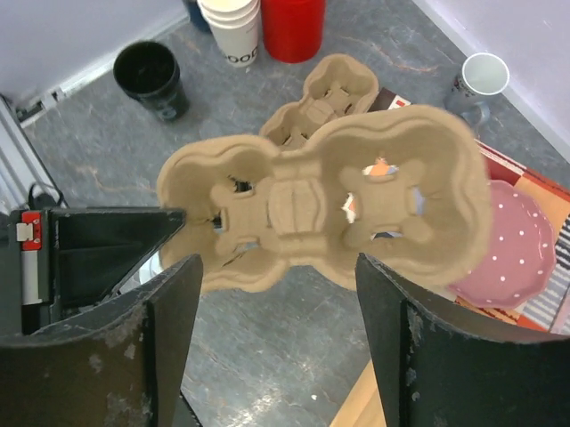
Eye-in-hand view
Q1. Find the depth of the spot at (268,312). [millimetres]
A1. roughly 520 mm

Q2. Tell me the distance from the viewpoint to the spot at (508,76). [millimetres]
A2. roughly 503 mm

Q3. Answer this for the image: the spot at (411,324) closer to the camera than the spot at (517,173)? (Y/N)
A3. Y

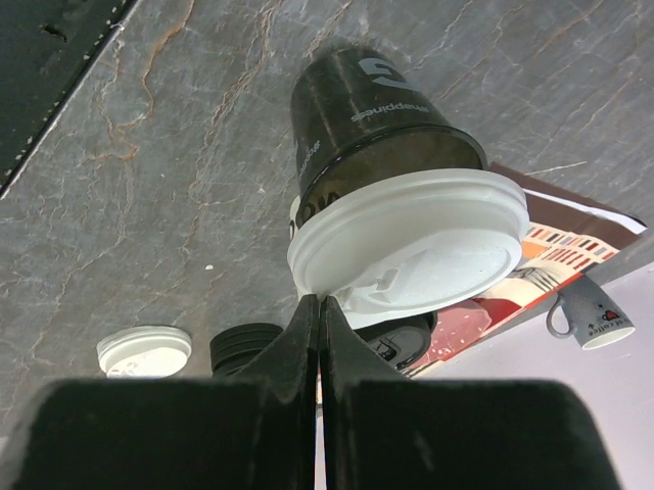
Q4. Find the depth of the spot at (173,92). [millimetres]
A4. roughly 212 mm

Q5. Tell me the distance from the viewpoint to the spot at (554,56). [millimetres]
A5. roughly 252 mm

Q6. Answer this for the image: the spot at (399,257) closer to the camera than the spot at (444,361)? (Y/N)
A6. Y

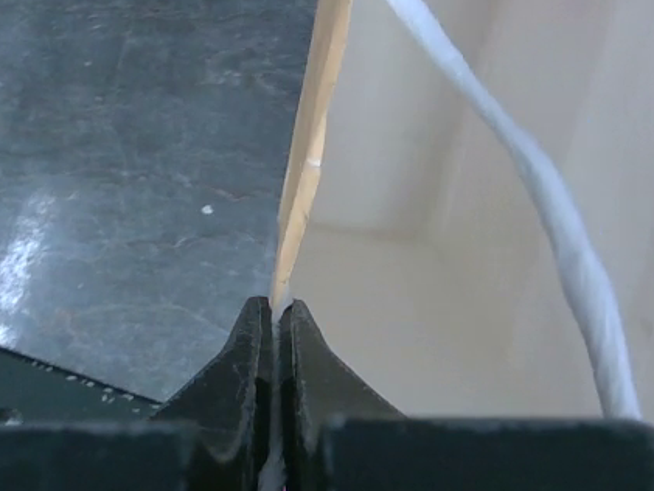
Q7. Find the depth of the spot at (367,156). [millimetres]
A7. roughly 390 mm

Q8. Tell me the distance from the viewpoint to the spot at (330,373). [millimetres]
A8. roughly 96 mm

